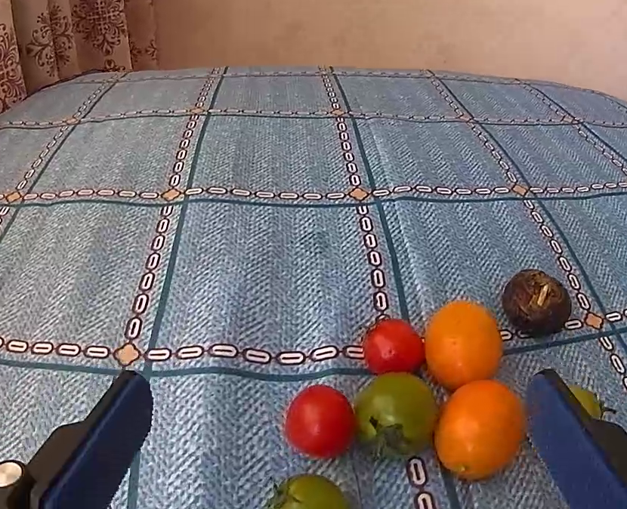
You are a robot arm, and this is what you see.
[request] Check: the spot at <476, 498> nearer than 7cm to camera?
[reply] nope
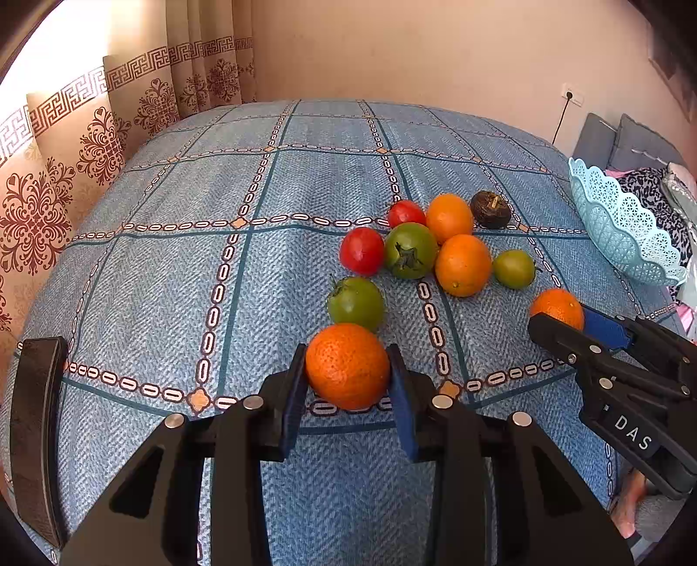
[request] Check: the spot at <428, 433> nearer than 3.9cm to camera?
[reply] nope
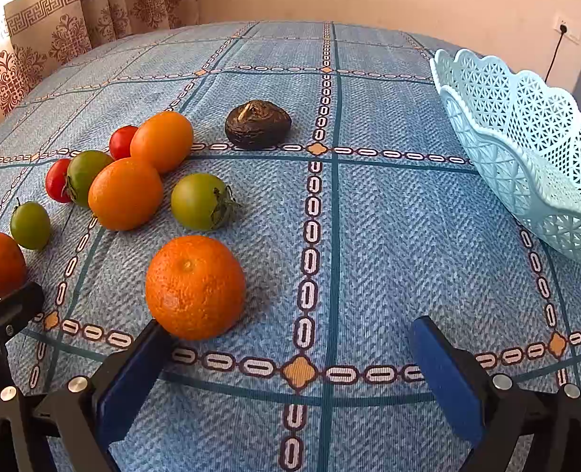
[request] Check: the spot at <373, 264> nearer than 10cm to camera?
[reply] nope
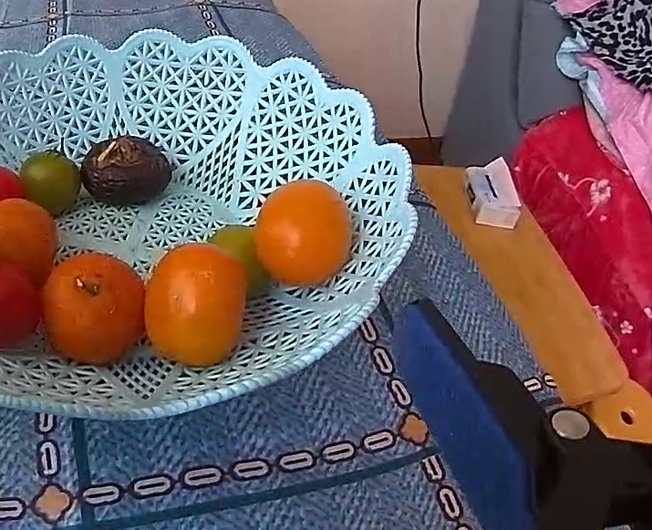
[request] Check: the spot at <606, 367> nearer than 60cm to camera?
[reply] nope
